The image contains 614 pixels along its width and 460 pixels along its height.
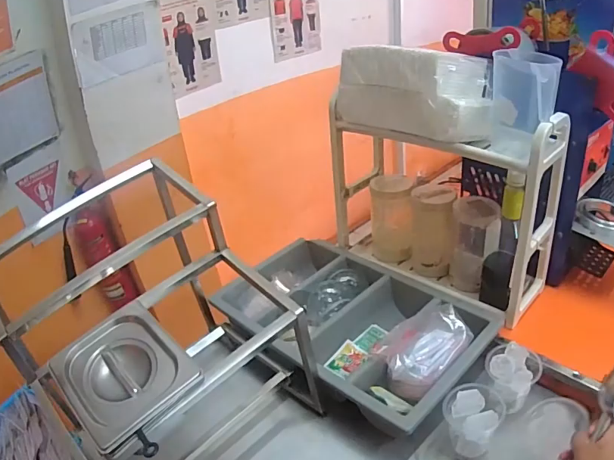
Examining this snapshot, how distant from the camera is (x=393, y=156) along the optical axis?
2.792 metres

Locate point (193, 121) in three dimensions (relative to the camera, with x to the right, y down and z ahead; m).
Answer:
(-0.450, -0.425, 1.745)

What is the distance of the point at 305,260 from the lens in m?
1.023

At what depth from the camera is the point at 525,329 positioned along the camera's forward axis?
866 mm

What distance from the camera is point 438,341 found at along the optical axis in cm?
70.1

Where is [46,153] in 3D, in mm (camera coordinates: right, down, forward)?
(-872, -281, 1357)

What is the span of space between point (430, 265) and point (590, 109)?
0.439 m

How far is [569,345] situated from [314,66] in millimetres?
1756

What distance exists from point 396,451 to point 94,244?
4.221 feet

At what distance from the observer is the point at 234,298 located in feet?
2.936

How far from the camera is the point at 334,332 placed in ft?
2.697

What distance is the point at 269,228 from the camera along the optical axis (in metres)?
2.471

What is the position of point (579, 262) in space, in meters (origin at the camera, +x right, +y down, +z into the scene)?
(0.548, 0.052, 0.827)

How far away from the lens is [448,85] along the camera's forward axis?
646mm

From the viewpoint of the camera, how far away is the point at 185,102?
1.692 meters
